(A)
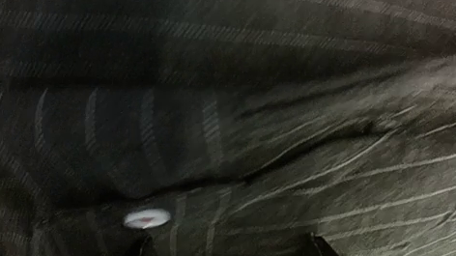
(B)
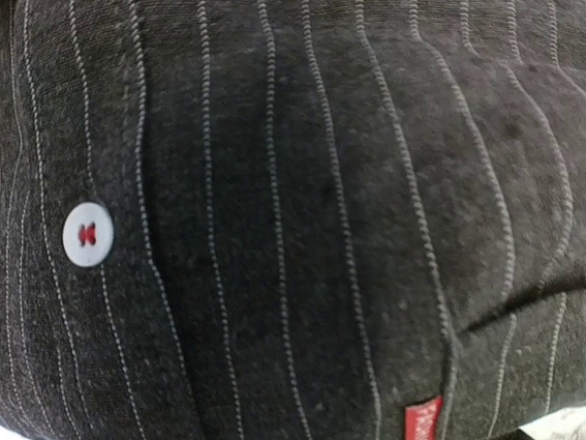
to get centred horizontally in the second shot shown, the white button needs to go right.
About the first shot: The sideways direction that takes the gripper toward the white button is left.
